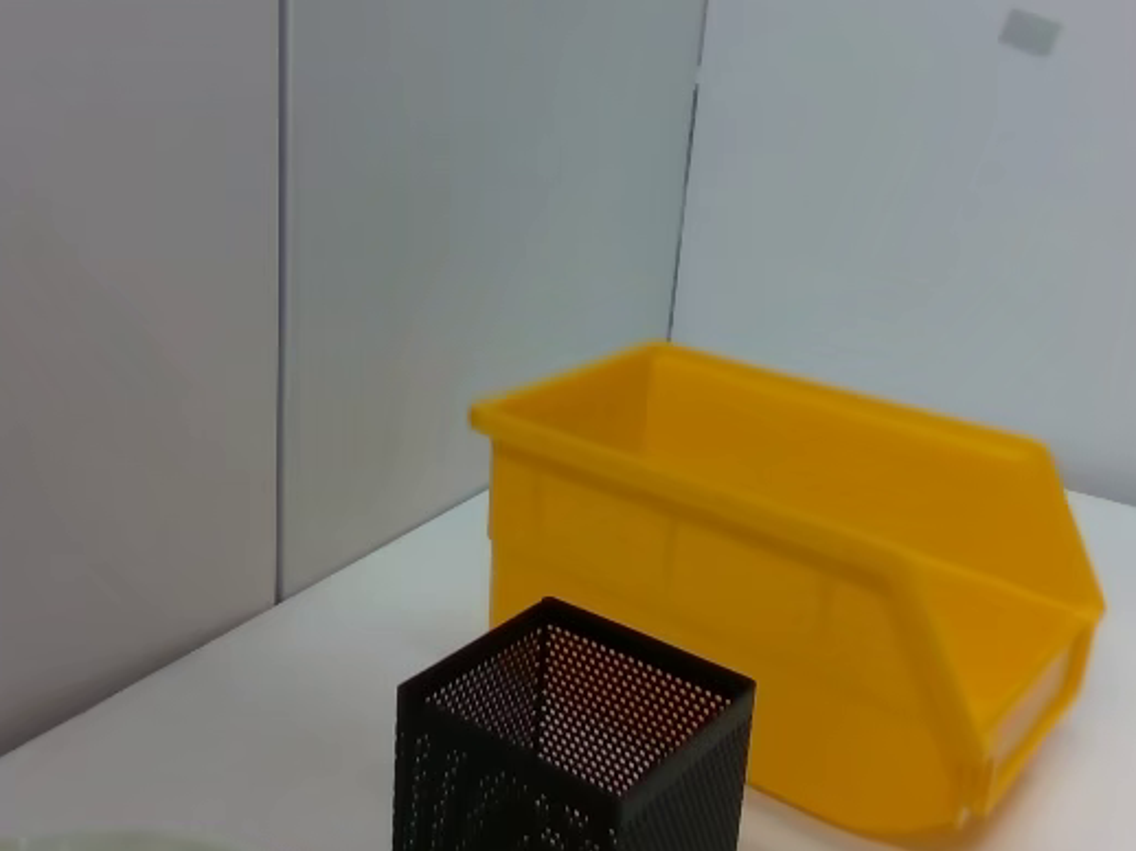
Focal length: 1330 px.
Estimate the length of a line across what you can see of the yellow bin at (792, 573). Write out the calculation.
Actual size ≈ 23.9 cm
Edges: (490, 517), (1084, 673)
Size in pixels = sqrt((1084 - 490)^2 + (673 - 517)^2) = 614 px
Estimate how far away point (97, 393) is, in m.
0.502
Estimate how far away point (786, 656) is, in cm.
47.8
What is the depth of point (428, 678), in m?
0.365
